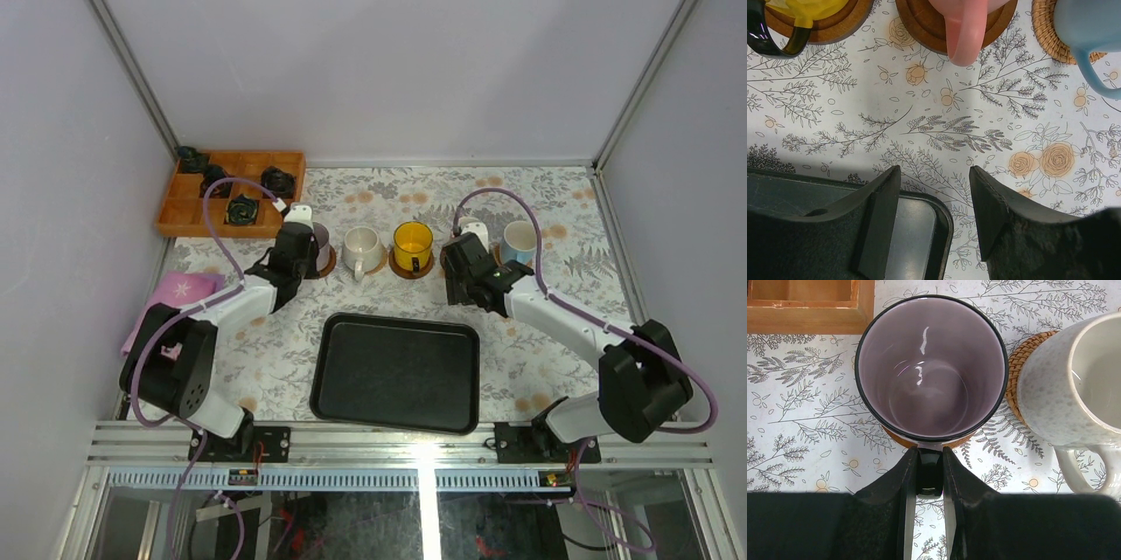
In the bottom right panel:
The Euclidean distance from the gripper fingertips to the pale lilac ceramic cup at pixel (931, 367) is 2.8 in.
